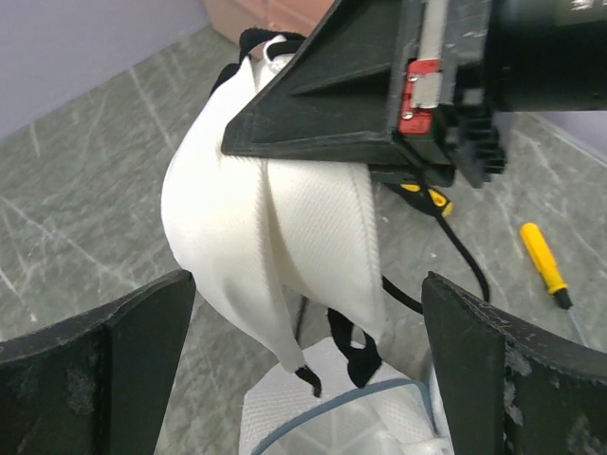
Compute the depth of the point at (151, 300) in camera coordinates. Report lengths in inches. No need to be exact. 5
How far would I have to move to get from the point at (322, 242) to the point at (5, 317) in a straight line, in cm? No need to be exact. 41
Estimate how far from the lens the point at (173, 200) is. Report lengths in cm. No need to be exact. 18
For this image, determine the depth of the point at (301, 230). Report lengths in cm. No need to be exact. 16
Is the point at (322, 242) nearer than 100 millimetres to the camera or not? no
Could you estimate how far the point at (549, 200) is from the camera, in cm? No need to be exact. 48
